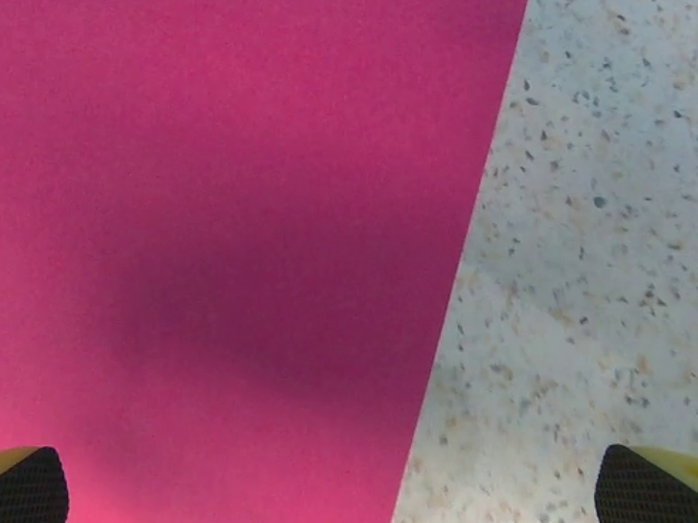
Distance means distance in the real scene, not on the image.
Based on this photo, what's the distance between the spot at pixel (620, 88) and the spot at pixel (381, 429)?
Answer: about 4.3 inches
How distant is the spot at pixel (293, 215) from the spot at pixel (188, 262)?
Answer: about 1.1 inches
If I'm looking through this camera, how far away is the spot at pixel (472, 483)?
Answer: about 5.5 inches
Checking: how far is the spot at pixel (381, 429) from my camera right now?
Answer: about 5.4 inches
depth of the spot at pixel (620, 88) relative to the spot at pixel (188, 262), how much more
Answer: about 0.8 inches
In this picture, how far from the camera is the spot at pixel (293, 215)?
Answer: about 5.4 inches
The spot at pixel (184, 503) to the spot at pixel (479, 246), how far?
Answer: about 3.8 inches
